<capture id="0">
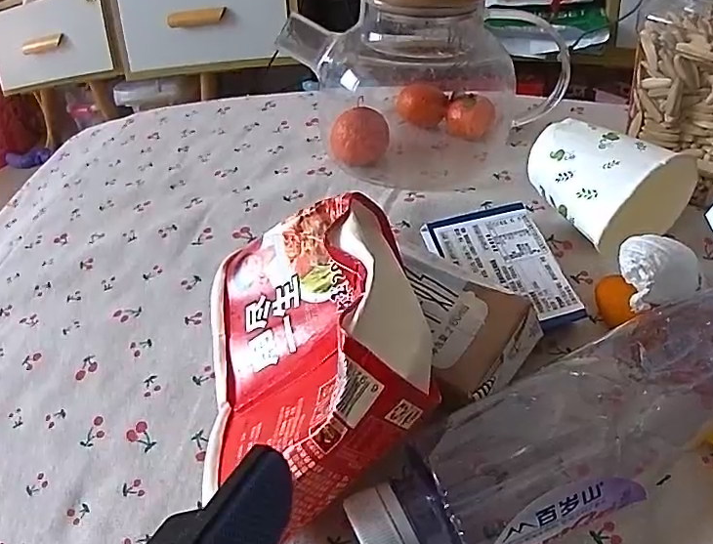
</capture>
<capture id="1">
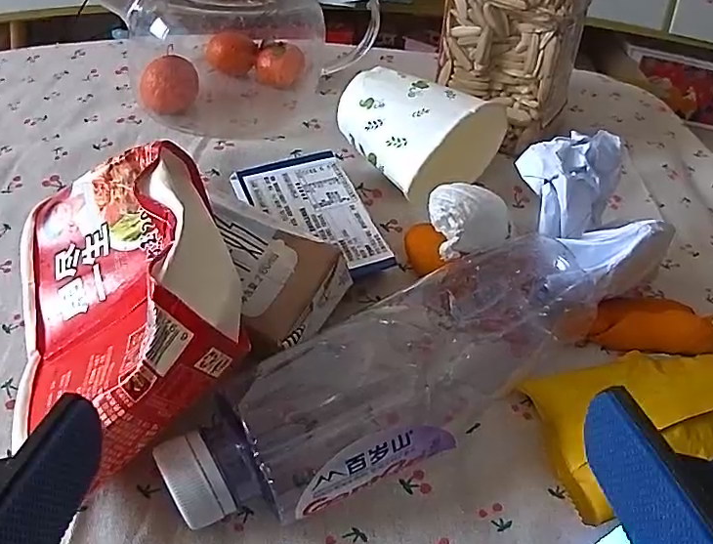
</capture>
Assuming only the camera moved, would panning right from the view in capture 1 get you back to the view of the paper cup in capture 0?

no

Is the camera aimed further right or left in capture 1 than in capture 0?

right

